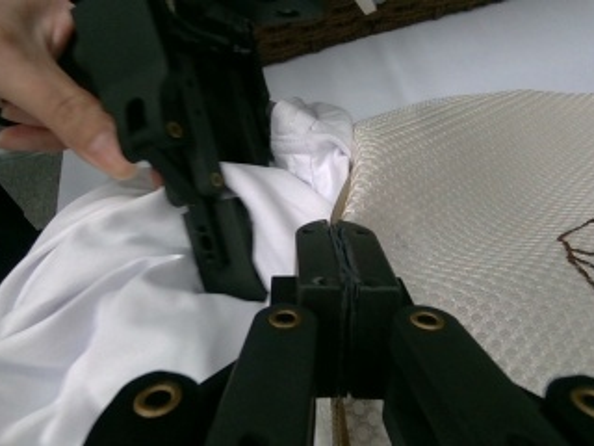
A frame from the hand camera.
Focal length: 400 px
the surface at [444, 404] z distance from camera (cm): 5
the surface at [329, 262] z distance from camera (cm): 9
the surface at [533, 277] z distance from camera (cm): 18
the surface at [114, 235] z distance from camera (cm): 17
